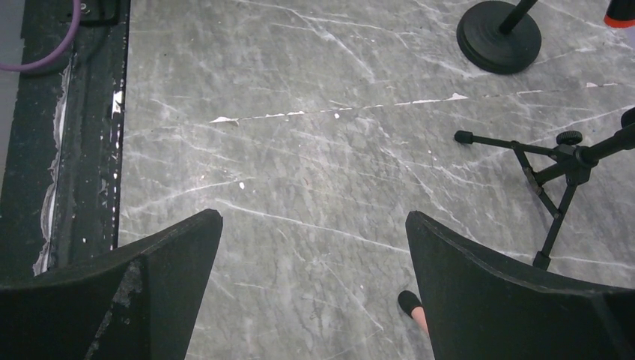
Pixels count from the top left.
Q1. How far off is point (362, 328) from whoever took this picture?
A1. 33.1 cm

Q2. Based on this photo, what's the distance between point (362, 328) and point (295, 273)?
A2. 8.8 cm

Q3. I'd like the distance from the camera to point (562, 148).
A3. 32.0 cm

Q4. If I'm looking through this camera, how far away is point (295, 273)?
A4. 34.3 cm

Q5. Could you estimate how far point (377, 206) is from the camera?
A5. 37.2 cm

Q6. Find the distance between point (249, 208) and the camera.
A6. 36.2 cm

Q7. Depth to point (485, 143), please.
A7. 37.7 cm

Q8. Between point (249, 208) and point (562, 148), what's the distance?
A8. 32.9 cm

